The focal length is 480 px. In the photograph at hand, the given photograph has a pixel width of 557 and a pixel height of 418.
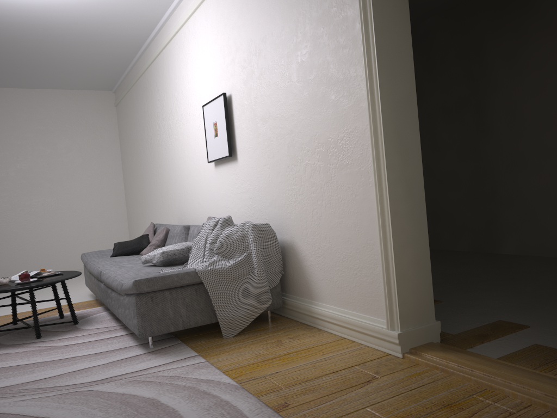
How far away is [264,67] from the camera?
147 inches

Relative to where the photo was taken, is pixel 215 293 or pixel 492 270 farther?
pixel 492 270

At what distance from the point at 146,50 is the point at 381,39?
16.5ft

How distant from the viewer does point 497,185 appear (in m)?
5.94

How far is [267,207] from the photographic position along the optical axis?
392cm

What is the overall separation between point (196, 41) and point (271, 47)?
1701 millimetres

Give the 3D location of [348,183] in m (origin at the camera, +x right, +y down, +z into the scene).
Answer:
(0.31, -0.16, 2.93)

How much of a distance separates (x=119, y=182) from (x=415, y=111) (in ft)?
24.4

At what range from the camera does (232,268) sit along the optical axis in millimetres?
3391

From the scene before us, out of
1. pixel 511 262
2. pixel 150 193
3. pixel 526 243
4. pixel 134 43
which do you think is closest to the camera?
pixel 511 262

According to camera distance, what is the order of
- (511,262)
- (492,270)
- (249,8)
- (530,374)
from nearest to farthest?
(530,374), (249,8), (492,270), (511,262)

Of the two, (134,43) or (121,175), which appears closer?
(134,43)

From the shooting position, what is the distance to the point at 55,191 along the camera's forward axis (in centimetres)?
848

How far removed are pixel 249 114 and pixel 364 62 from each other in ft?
5.25

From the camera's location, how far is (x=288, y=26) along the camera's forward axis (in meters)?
3.38

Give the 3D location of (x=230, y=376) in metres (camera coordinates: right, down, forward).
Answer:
(-0.36, 0.90, 2.60)

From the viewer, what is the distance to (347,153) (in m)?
2.91

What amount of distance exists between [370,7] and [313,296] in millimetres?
1917

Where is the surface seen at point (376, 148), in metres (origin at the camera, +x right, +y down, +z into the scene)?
(0.43, -0.34, 2.65)

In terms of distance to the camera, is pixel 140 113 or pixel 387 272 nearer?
pixel 387 272

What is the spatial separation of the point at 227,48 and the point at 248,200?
4.55ft

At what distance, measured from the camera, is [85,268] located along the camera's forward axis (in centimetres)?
548

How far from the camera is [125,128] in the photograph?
842 cm
